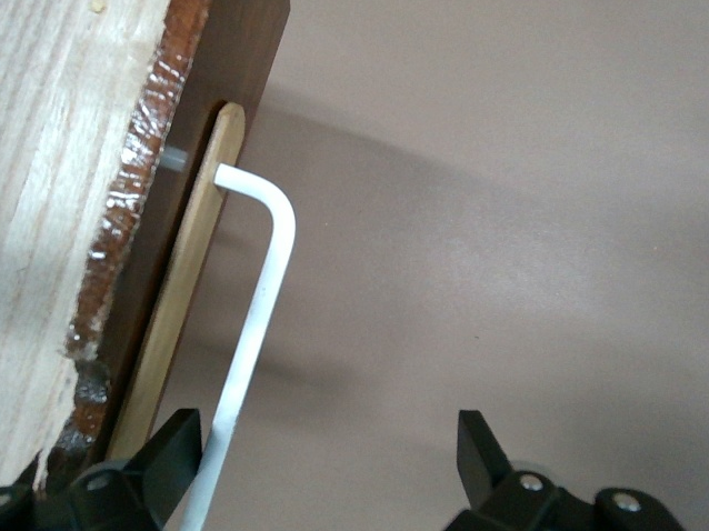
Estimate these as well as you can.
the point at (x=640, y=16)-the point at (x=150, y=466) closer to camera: The point at (x=150, y=466)
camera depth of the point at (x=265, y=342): 283 mm
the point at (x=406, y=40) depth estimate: 290 mm
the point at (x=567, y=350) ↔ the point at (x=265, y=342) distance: 202 mm
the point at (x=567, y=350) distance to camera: 286 mm
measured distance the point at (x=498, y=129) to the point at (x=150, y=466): 274 mm
